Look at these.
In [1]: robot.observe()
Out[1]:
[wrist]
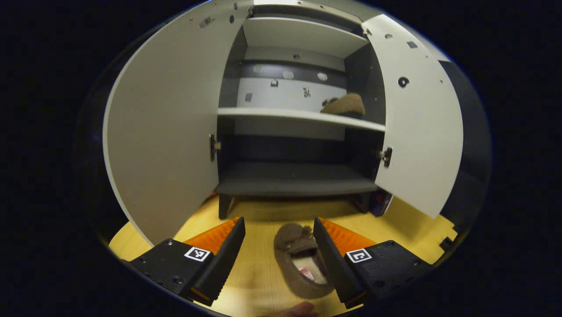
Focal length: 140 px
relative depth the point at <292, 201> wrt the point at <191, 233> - 21.3 cm
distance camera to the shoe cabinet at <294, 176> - 40.3 cm
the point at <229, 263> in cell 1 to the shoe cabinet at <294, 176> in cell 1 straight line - 33.7 cm
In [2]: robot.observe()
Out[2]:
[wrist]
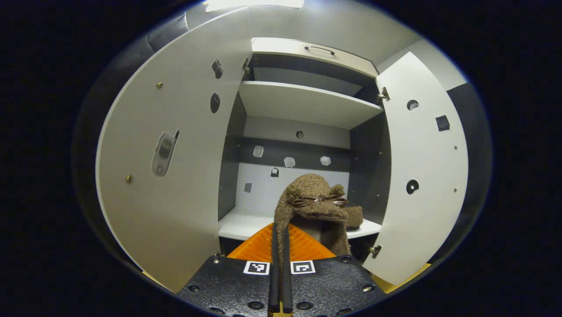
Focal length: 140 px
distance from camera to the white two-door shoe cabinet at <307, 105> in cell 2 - 43.1 cm
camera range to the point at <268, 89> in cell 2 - 35.3 cm
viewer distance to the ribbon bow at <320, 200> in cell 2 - 13.5 cm
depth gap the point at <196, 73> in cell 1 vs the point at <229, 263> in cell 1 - 6.3 cm
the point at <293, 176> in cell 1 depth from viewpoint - 40.6 cm
